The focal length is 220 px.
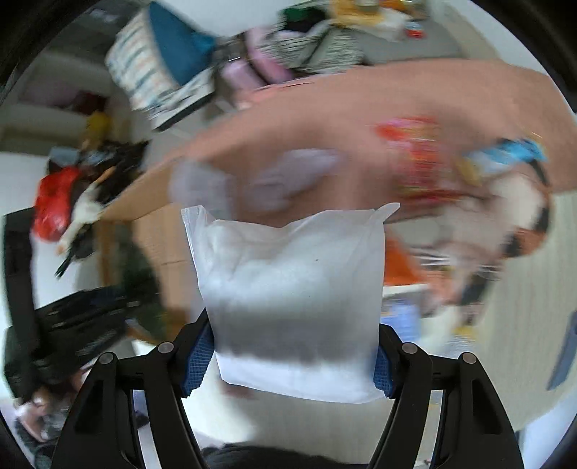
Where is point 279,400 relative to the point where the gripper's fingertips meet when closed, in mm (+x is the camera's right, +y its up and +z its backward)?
(-12, -203, -155)

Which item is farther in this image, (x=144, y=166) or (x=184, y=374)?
(x=144, y=166)

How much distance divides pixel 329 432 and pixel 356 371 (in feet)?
0.947

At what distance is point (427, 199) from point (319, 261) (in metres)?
0.198

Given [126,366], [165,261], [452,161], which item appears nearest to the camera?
[126,366]

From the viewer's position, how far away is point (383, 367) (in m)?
0.072

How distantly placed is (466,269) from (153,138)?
2.234m

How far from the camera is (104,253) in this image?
37.7cm

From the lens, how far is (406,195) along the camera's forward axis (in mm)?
218

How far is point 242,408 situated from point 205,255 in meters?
0.363

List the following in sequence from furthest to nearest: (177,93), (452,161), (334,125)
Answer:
1. (177,93)
2. (334,125)
3. (452,161)

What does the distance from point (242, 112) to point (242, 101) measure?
568mm

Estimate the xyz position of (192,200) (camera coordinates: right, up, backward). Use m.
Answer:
(-0.112, 0.054, -0.246)

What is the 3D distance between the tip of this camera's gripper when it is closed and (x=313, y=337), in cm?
4.5

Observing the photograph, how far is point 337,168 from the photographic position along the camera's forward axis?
250mm

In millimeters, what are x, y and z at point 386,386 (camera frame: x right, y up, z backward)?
(37, -53, -64)

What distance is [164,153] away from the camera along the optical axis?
4.895ft

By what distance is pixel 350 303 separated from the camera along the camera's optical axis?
0.082 m

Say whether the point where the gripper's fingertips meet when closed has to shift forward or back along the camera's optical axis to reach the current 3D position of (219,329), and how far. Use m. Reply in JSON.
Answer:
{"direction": "back", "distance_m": 0.034}

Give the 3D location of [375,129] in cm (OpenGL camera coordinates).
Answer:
(10.9, 14.0, -22.8)

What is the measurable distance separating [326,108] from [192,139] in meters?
0.253

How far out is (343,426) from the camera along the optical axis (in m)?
0.240

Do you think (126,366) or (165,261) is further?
(165,261)

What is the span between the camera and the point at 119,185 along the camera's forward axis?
148.2cm

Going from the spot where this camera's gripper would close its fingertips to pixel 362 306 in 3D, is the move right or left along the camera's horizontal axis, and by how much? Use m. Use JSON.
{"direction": "right", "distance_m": 0.029}

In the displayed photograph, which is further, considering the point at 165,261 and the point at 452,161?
the point at 165,261

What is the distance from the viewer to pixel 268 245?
0.095 metres
